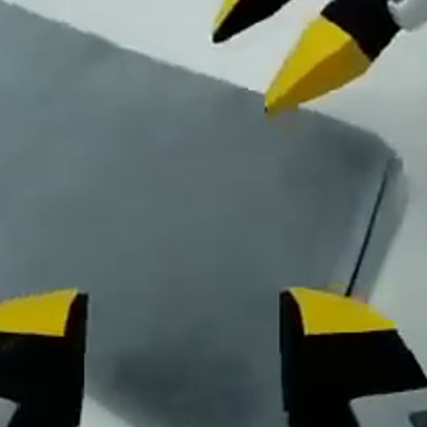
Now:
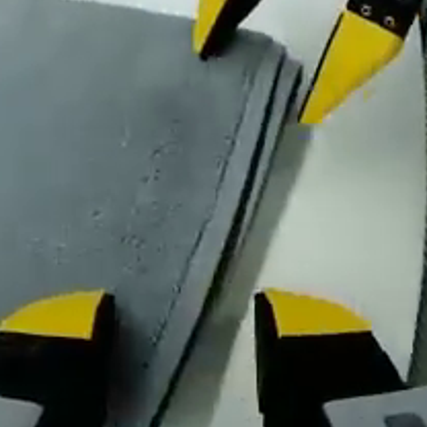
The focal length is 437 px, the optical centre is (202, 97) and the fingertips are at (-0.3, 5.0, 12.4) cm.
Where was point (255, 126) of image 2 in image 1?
[365, 220]
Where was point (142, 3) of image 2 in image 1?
[238, 78]
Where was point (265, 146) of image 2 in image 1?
[371, 240]
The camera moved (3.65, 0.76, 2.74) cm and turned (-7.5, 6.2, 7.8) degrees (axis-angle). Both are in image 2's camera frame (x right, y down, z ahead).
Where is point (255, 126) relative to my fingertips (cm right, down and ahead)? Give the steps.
In image 1: (365, 220)
Lens distortion: too large to triangulate
Depth by eye: about 16.4 cm
Right of the camera = (x - centre x) * depth / focal length = (255 - 202) * 16.4 / 437 = 2.0 cm
Down from the camera = (y - centre y) * depth / focal length = (126 - 97) * 16.4 / 437 = 1.1 cm
Offset = (right, down, depth) - fingertips = (2.0, 1.1, 16.4) - (-0.3, 5.0, 12.4) = (2.3, -3.9, 4.0) cm
If I closed now, would that point be between the fingertips? no
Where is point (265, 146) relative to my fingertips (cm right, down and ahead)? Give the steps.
In image 1: (371, 240)
Lens distortion: too large to triangulate
Depth by eye: about 16.7 cm
Right of the camera = (x - centre x) * depth / focal length = (265 - 202) * 16.7 / 437 = 2.4 cm
Down from the camera = (y - centre y) * depth / focal length = (146 - 97) * 16.7 / 437 = 1.9 cm
Offset = (right, down, depth) - fingertips = (2.4, 1.9, 16.7) - (-0.3, 5.0, 12.4) = (2.7, -3.1, 4.3) cm
If I closed now, would that point be between the fingertips? no
